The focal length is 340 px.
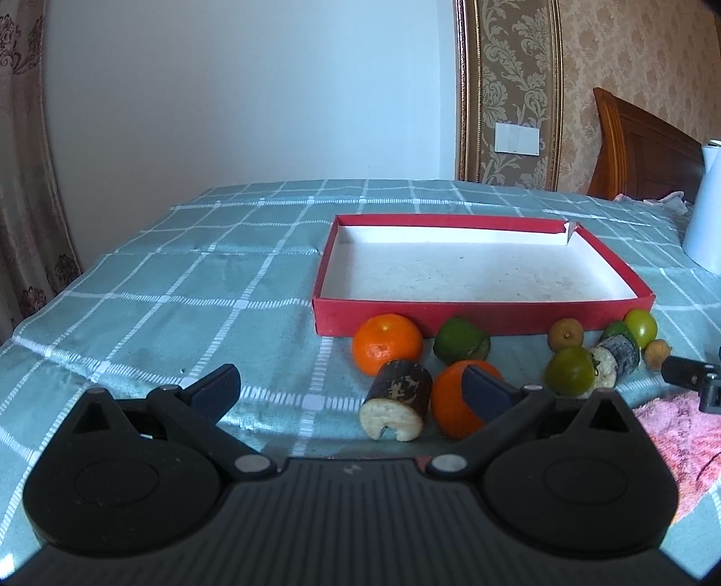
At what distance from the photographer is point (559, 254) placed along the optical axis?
35.6cm

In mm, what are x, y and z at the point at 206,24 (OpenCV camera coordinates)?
(-385, -692, 629)

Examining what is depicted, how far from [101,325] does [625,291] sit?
52.4 cm

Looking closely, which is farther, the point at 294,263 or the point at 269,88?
the point at 269,88

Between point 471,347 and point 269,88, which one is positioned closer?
point 471,347

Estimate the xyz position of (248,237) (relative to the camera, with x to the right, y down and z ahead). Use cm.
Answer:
(-13.4, -6.2, 42.4)

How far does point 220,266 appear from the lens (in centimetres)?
35.6

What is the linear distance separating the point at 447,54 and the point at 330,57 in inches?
12.66

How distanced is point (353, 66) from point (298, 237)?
2.064 ft

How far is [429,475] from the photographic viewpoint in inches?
2.28

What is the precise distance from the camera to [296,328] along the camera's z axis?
0.841 feet

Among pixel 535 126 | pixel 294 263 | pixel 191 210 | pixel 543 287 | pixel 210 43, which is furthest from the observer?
pixel 535 126

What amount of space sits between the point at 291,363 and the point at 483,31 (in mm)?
960

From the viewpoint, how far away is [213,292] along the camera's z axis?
310 mm

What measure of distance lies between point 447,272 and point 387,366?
172 millimetres

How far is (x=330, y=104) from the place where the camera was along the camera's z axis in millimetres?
806

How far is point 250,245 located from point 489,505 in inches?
15.47

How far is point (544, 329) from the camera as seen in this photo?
230 mm

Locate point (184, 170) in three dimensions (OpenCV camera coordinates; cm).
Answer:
(-46.4, -31.8, 81.6)

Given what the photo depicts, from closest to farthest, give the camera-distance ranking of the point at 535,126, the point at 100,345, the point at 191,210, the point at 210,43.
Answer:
the point at 100,345 < the point at 191,210 < the point at 210,43 < the point at 535,126

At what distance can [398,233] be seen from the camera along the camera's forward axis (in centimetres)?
38.8

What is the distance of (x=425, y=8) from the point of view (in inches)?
27.28
